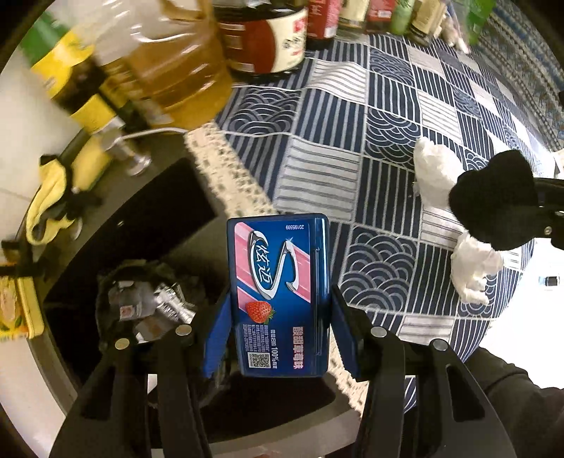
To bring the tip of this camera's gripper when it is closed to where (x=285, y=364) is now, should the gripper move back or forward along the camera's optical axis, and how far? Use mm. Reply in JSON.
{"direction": "back", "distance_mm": 35}

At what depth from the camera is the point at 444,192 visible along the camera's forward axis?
15.4 centimetres

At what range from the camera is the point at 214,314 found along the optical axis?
0.277 feet

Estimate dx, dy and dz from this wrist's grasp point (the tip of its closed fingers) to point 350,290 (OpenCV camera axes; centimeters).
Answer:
(5.6, 1.0, 3.8)

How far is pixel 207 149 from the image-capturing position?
0.19m

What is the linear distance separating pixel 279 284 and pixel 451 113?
0.30 meters

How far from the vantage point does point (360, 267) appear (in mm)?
171

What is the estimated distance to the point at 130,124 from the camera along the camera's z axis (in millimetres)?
173

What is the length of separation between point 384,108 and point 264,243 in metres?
0.21

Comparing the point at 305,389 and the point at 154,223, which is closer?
the point at 305,389

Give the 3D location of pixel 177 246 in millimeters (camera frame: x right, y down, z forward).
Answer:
(-99, 10, 189)

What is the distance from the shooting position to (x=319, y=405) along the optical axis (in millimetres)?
160

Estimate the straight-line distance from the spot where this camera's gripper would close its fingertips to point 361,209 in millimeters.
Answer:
100

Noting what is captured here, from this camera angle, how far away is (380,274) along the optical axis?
17.0 centimetres

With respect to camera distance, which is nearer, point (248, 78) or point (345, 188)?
point (345, 188)

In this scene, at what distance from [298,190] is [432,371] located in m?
0.16

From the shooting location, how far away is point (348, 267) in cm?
17.1

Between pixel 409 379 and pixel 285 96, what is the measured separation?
31.8cm

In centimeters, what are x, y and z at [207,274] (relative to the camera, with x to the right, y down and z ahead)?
(-6.8, 3.5, 18.4)

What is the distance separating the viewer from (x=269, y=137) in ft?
0.62

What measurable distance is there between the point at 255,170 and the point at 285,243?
108 millimetres

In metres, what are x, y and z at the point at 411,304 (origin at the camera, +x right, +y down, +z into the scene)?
(0.117, 0.062, 0.164)

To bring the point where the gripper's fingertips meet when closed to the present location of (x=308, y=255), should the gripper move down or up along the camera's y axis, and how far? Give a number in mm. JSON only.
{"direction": "up", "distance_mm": 25}

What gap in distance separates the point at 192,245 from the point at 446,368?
200mm
